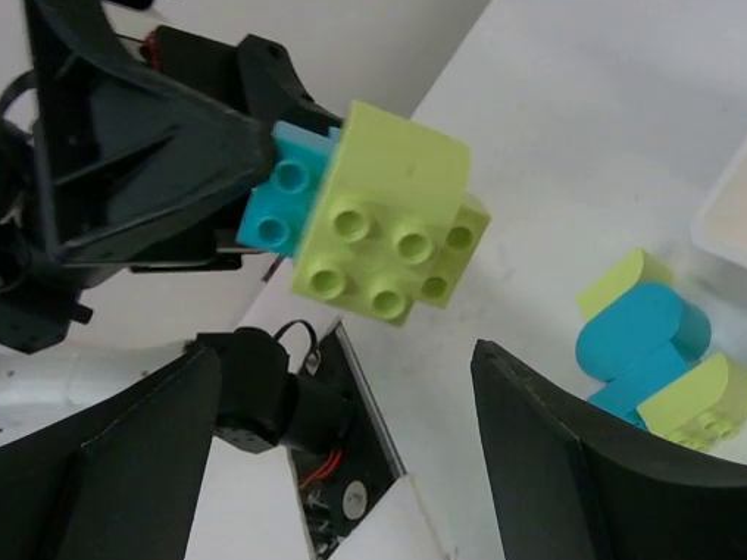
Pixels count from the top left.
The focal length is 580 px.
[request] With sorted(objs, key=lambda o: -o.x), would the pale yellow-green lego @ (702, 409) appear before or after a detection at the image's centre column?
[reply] before
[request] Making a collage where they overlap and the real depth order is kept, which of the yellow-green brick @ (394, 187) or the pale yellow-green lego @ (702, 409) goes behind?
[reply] the pale yellow-green lego
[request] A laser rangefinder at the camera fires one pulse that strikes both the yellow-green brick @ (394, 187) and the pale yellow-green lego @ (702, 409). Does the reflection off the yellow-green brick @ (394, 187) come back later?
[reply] no
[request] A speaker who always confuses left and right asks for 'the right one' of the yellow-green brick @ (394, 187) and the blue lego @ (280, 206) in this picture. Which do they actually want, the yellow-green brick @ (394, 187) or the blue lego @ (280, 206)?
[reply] the blue lego
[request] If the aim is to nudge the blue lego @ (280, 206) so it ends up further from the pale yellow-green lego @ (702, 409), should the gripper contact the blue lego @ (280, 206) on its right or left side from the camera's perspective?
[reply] right
